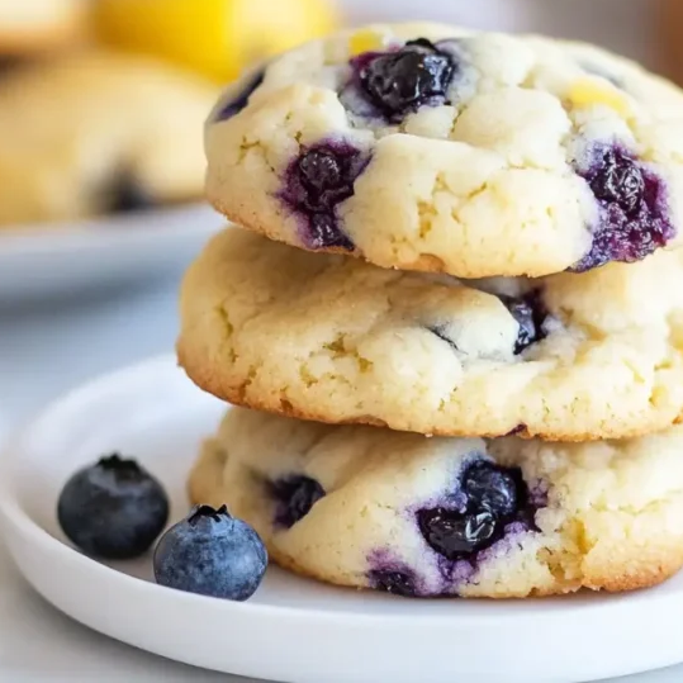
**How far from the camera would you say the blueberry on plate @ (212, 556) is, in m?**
That's 0.31 m.

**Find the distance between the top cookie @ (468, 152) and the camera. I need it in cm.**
About 31 cm.

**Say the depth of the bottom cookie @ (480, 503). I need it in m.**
Estimated at 0.32 m.

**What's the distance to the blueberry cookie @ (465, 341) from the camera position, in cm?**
Roughly 31 cm.

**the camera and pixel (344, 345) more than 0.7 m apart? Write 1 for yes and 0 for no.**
0

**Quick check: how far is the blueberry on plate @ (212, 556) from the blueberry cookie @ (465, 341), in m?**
~0.04 m

